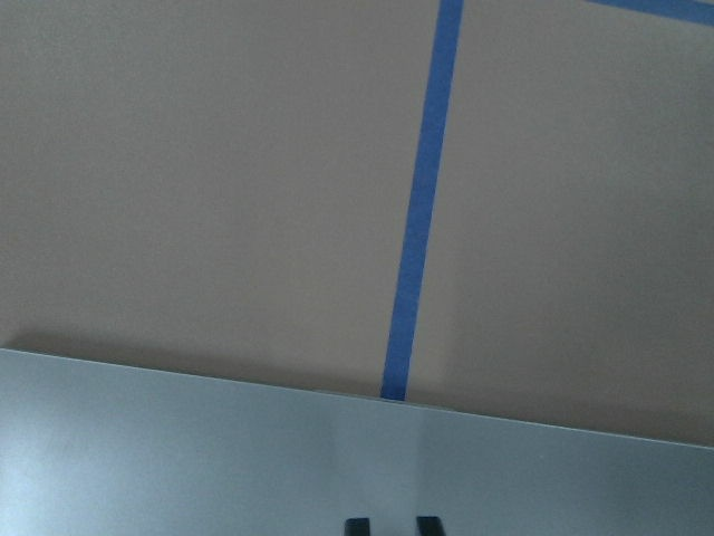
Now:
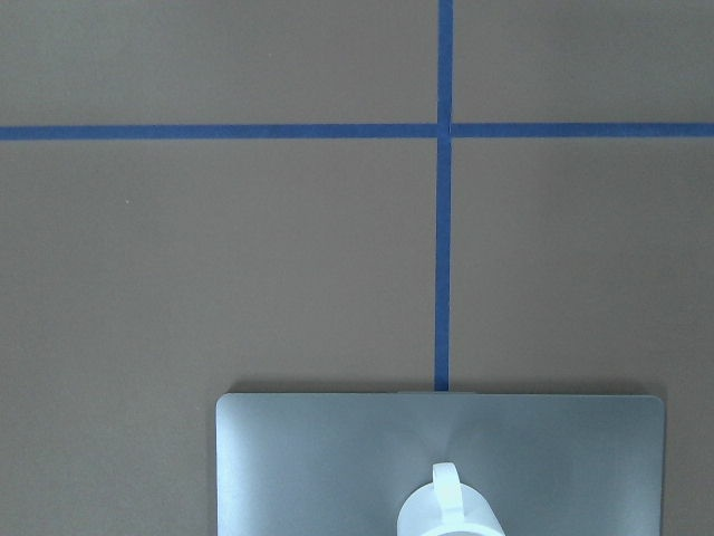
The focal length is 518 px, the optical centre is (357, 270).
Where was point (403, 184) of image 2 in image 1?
[377, 40]
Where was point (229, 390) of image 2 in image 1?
[5, 344]
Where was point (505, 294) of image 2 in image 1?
[520, 247]
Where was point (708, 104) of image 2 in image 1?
out of view
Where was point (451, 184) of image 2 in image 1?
[455, 55]
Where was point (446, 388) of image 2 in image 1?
[401, 394]
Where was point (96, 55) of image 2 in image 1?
out of view
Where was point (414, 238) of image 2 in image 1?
[383, 130]
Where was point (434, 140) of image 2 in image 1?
out of view
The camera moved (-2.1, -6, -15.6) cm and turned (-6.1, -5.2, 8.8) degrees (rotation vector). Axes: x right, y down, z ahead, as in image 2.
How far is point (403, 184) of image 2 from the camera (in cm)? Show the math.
Same point in image 1: (377, 40)
Lens distortion: small
With the camera's turn undone = (377, 40) rotated by (6.1, 5.2, -8.8) degrees = (385, -35)
Disparity in y = -35 - 184 = -219 px
Pixels from centre = -35 - 270 = -305 px
Depth = (focal length · move down - pixels from centre · move ahead) / disparity = (518 · (-6) - (-305) · (-15.6)) / (-219) = (-3108 - 4758) / (-219) = -7866 / (-219) = 35.9 cm
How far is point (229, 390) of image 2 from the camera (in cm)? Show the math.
Same point in image 1: (5, 344)
Lens distortion: small
With the camera's turn undone = (5, 344) rotated by (6.1, 5.2, -8.8) degrees = (84, 332)
Disparity in x = 84 - 229 = -145 px
Pixels from centre = 84 - 357 = -273 px
Depth = (focal length · move right - pixels from centre · move ahead) / disparity = (518 · (-2.1) - (-273) · (-15.6)) / (-145) = (-1087.8 - 4258.8) / (-145) = -5346.6 / (-145) = 36.9 cm
